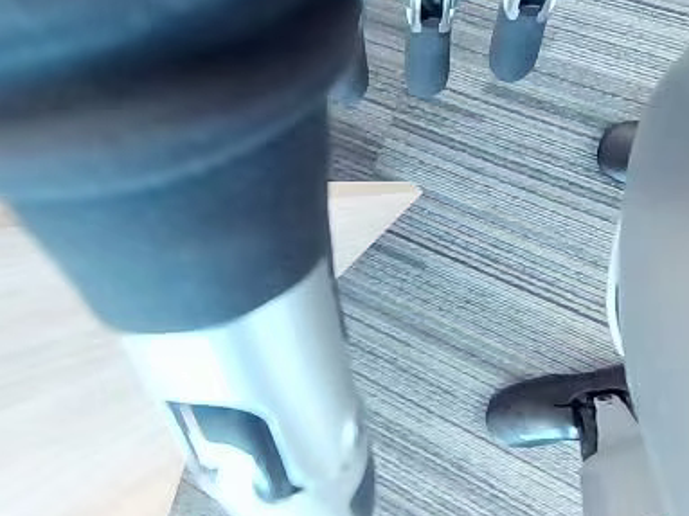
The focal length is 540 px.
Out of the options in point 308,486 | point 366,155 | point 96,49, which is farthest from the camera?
point 366,155

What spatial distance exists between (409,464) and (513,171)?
0.38 m

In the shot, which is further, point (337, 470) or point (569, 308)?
point (569, 308)

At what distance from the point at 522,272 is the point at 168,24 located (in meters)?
0.60

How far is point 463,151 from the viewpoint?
2.007 feet

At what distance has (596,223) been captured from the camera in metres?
0.57

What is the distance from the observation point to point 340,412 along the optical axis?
0.08 metres

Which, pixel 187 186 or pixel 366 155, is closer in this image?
pixel 187 186

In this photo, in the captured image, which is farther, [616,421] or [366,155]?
[366,155]

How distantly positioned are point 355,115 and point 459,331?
28.7 centimetres

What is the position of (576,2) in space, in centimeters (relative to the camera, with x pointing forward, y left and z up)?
(54.4, -24.2, 26.7)

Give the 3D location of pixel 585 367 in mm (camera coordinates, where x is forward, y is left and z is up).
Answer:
(594, -261, -118)

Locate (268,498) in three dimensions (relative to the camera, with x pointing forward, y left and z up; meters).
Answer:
(0.074, 0.010, -0.031)

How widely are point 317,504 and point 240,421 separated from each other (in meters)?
0.02

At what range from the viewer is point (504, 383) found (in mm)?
631

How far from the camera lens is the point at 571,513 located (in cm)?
62.2

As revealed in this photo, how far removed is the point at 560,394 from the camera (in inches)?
23.27

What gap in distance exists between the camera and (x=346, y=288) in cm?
69.1

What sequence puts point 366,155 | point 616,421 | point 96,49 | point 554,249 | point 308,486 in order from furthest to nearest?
1. point 366,155
2. point 554,249
3. point 616,421
4. point 308,486
5. point 96,49

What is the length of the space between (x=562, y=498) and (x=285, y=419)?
66.0 centimetres

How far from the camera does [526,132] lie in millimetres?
583

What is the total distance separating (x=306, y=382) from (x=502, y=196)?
0.57 metres

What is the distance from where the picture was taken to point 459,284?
63.4 cm
